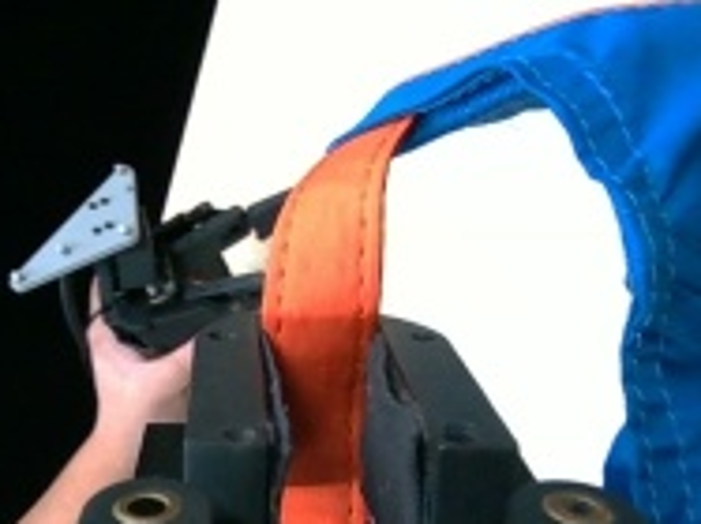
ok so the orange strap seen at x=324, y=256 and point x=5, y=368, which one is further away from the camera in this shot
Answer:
Point x=5, y=368
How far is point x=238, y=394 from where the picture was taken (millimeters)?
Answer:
~86 millimeters
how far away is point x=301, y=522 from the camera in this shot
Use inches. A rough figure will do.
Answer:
~5 inches
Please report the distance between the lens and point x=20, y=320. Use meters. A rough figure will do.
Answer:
~1.29 meters
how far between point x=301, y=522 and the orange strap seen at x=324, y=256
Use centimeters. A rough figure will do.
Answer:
~4 centimeters
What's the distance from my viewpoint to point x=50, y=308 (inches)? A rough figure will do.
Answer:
~52 inches
